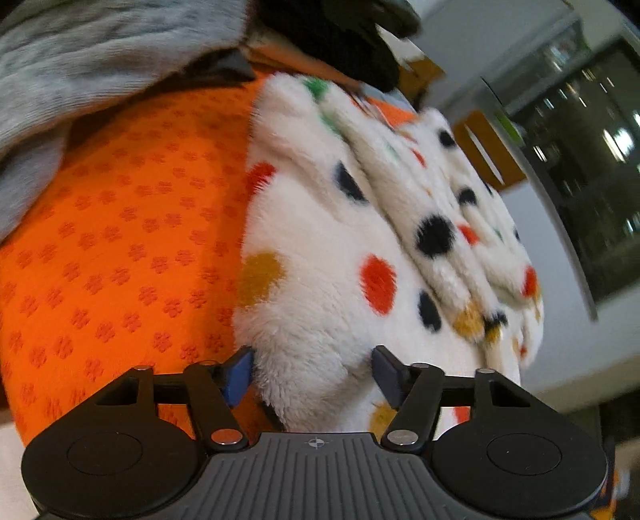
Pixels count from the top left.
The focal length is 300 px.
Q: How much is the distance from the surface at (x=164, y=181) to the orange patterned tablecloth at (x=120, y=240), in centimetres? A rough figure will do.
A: 6cm
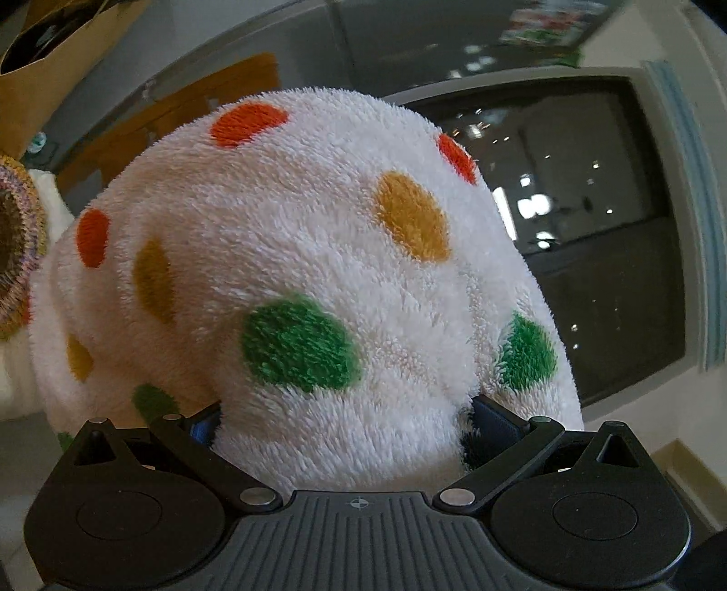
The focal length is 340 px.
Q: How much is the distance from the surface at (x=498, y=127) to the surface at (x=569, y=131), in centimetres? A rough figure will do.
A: 33cm
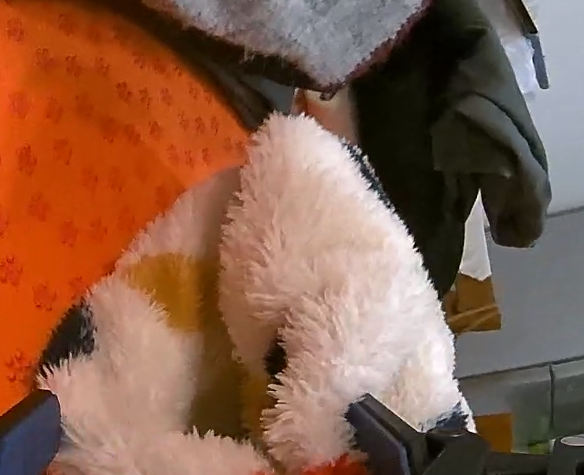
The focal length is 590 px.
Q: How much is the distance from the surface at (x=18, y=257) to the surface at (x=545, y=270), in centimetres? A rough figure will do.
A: 168cm
